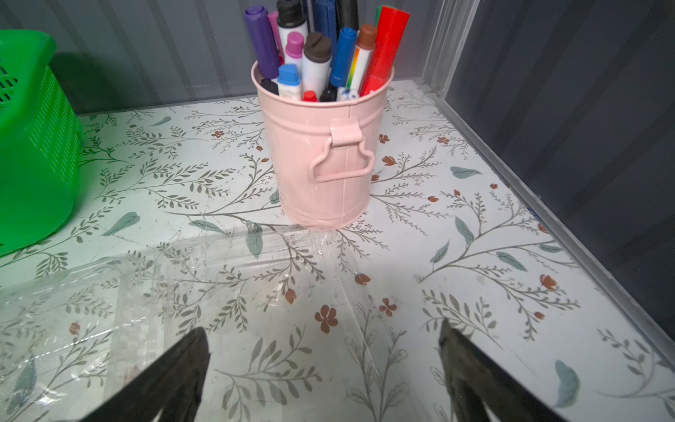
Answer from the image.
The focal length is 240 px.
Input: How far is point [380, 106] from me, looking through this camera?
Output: Looking through the camera, point [380, 106] is about 0.165 metres away.
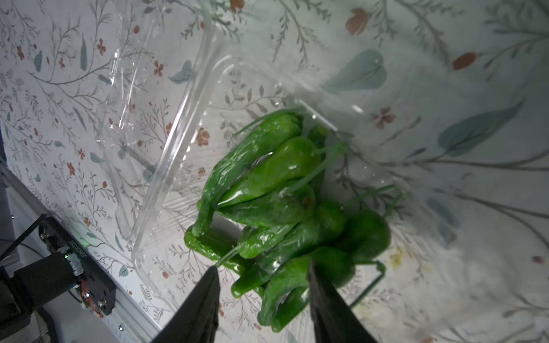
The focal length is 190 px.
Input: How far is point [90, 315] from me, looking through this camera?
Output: Looking through the camera, point [90, 315] is about 0.371 metres away.
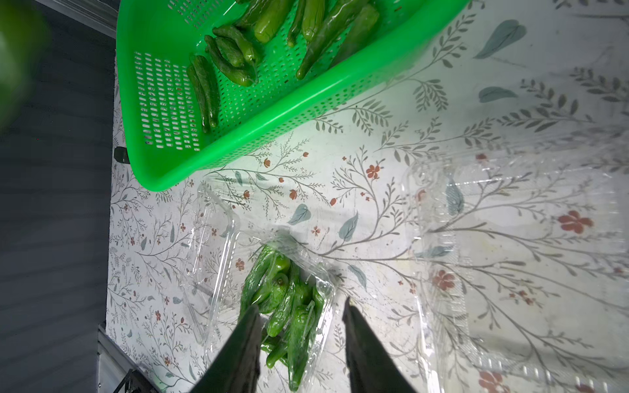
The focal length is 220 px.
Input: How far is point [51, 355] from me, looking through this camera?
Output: Looking through the camera, point [51, 355] is about 0.499 metres away.
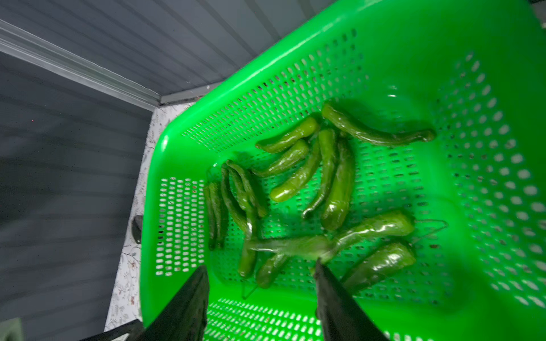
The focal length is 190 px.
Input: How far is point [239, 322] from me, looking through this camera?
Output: Looking through the camera, point [239, 322] is about 0.211 metres away.
